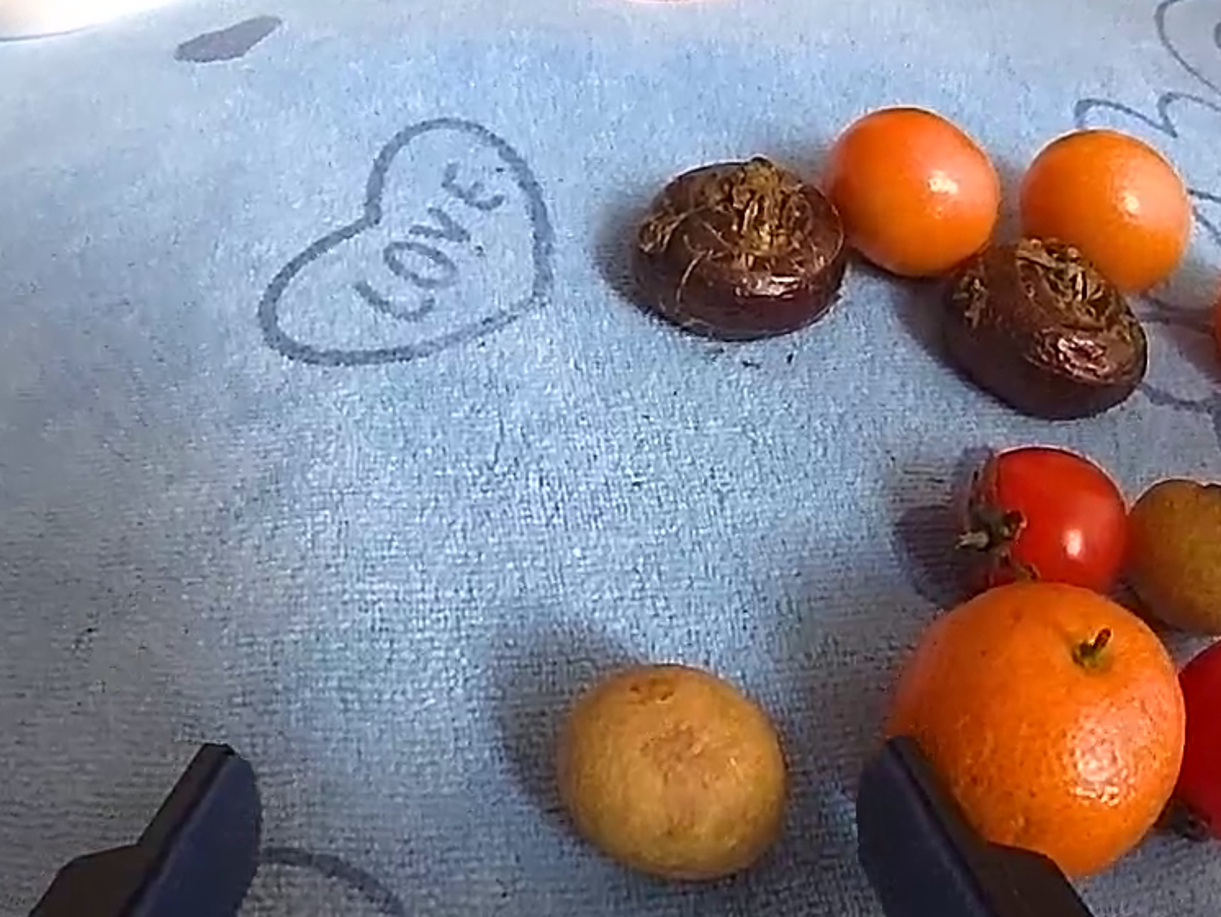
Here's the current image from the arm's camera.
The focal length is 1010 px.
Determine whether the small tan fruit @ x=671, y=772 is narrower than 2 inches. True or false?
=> True
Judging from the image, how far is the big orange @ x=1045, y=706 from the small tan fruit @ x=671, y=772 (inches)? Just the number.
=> 1.7
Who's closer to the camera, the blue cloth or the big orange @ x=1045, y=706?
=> big orange
